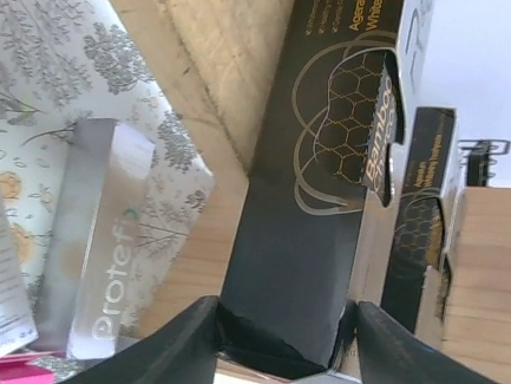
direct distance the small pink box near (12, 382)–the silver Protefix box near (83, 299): 65 millimetres
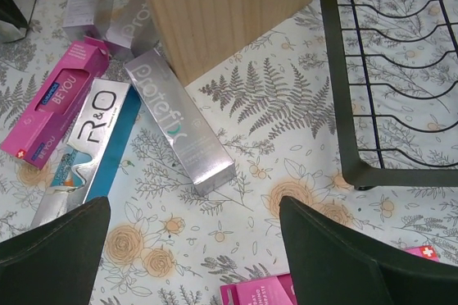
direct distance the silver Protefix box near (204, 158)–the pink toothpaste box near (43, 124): 188 millimetres
